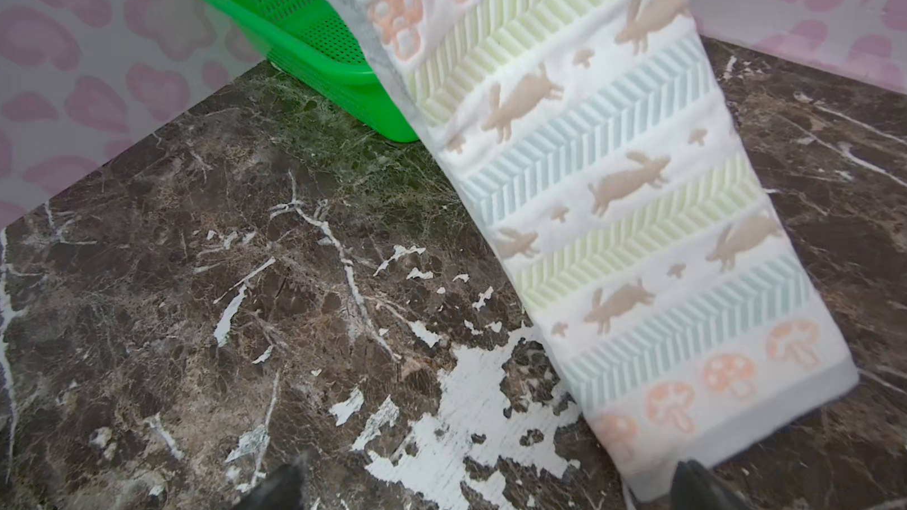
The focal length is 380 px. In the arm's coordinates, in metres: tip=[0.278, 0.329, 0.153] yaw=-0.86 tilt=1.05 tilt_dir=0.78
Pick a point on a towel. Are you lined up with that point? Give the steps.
Towel: pixel (528, 36)
Spot straight below the gripper: (513, 508)
Offset right in the image ~ 0.023 m
Offset up in the image ~ 0.148 m
Image right, in the arm's axes = (cos(yaw), sin(yaw)) = (cos(-0.86), sin(-0.86)) = (0.652, -0.758)
Image up, in the arm's axes = (-sin(yaw), cos(yaw)) = (0.758, 0.652)
Move = offset right * image right + offset up * image up = 0.023 * (0.652, -0.758) + 0.148 * (0.758, 0.652) = (0.127, 0.079) m
Target = tip + move = (0.278, 0.329) + (0.127, 0.079) = (0.405, 0.408) m
Distance to move = sqrt(0.127**2 + 0.079**2) = 0.150 m
Lined up (within 0.02 m)? 0.150 >= 0.02, so no
